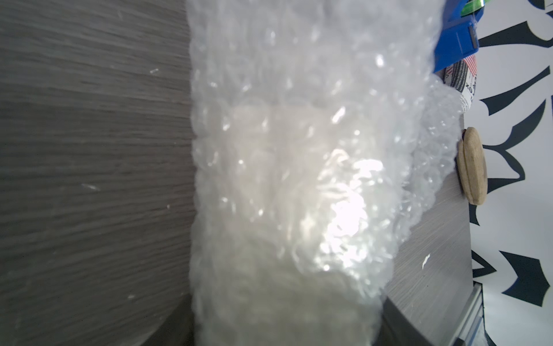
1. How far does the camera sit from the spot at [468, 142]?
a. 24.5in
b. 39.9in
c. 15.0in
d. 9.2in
c. 15.0in
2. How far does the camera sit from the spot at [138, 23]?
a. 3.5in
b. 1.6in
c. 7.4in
a. 3.5in
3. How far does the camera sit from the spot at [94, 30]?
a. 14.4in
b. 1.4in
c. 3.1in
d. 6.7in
c. 3.1in
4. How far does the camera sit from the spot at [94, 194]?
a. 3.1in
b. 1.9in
a. 3.1in
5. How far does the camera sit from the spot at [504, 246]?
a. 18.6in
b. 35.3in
a. 18.6in
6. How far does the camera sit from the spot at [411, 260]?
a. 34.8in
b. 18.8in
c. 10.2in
c. 10.2in
